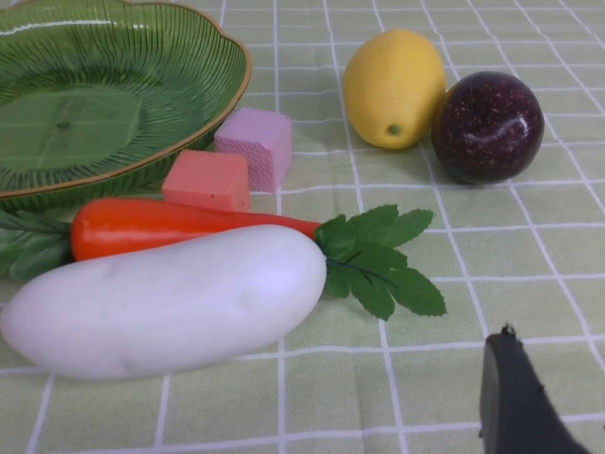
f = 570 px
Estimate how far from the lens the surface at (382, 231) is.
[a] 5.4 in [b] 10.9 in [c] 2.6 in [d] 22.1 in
[b] 10.9 in
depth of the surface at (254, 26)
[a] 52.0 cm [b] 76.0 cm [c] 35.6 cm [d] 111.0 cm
[a] 52.0 cm
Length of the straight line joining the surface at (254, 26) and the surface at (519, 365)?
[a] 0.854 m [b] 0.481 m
[b] 0.481 m
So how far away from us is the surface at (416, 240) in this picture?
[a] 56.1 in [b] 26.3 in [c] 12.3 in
[c] 12.3 in
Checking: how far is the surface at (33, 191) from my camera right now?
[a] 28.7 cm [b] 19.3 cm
[a] 28.7 cm
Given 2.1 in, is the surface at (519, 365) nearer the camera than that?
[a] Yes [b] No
[b] No
